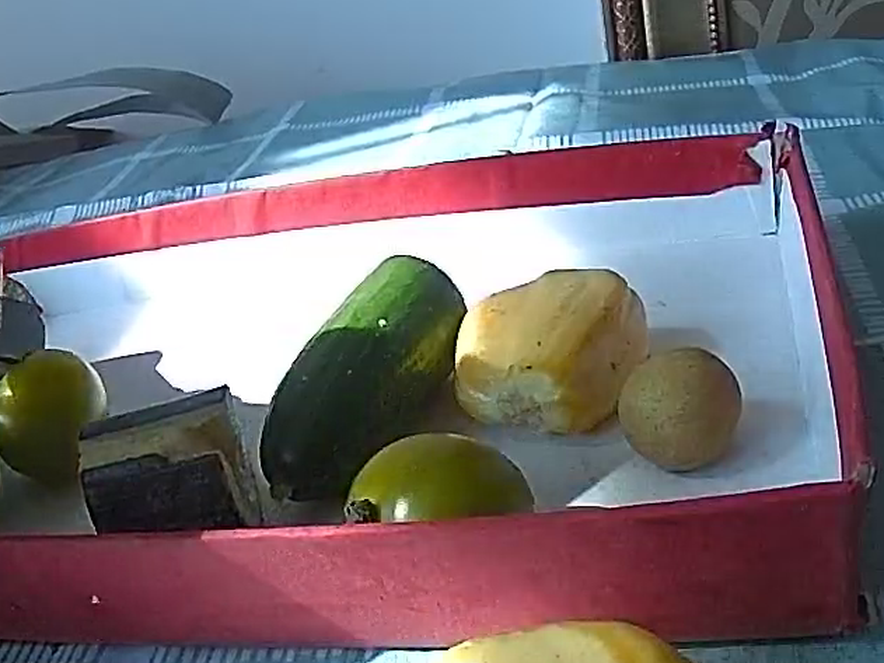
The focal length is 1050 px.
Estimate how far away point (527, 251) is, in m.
0.333
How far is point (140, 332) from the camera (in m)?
0.333
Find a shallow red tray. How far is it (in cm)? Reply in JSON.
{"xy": [308, 586], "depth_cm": 18.7}
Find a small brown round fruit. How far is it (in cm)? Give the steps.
Pixel: (680, 407)
Edges: (680, 346), (680, 473)
Apparent span = 473 - 346 = 127 px
True span ~ 2.7 cm
Depth = focal length * true span / apparent span = 1050 * 2.7 / 127 = 22.3 cm
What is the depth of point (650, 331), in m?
0.290
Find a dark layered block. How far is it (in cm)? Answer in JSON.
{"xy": [166, 460], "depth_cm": 21.1}
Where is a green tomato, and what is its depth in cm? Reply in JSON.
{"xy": [46, 414], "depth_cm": 24.8}
